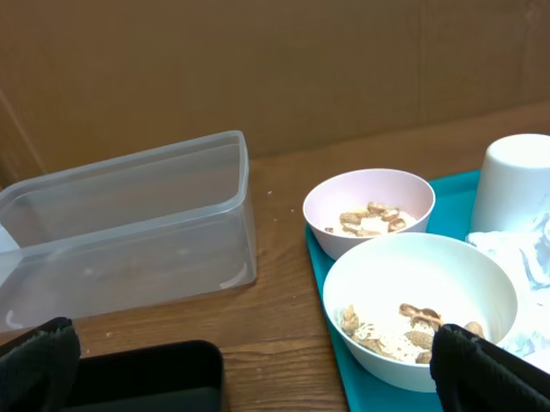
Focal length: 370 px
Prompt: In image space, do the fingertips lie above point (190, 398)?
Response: Yes.

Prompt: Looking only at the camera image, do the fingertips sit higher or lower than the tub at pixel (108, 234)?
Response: In the camera image, the fingertips appear lower than the tub at pixel (108, 234).

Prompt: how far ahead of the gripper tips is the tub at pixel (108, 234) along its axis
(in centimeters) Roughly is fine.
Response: Something like 20cm.

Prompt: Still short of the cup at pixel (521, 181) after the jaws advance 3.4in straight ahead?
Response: Yes

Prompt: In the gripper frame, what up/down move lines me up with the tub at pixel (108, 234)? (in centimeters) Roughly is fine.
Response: Move the gripper 9cm down.

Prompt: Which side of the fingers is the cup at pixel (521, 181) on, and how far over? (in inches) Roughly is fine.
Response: It comes to 8in right.

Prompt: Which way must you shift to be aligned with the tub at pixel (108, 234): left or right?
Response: Hmm, left.

